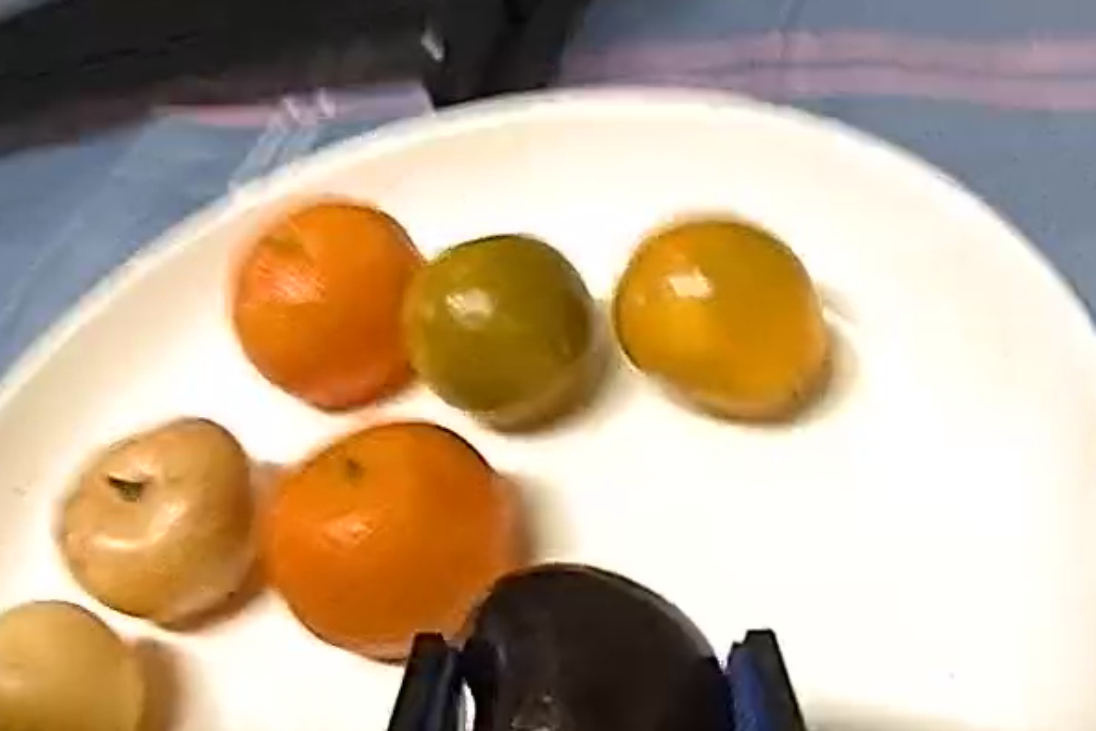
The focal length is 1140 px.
Question: Would a student be correct in claiming the camera is closer to the dark fruit at 598,704 than to the yellow fruit at 711,301?
Answer: Yes

Question: Suppose you skip the dark fruit at 598,704 except when it is farther from the camera than the yellow fruit at 711,301. Do you skip the dark fruit at 598,704?
Answer: Yes

